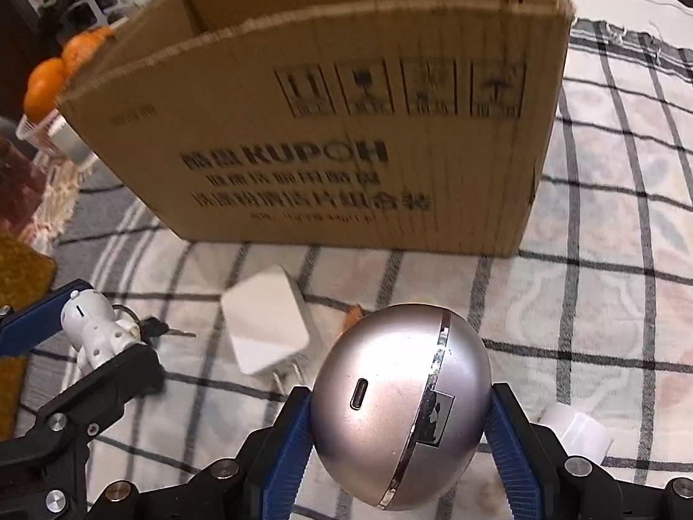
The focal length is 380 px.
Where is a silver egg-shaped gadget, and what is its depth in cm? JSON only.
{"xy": [401, 390], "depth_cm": 9.8}
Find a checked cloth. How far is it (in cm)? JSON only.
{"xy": [680, 292], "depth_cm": 19.4}
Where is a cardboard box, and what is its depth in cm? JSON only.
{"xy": [356, 84], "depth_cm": 11.0}
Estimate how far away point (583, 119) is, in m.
0.25
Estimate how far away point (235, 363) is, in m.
0.22
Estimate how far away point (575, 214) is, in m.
0.22
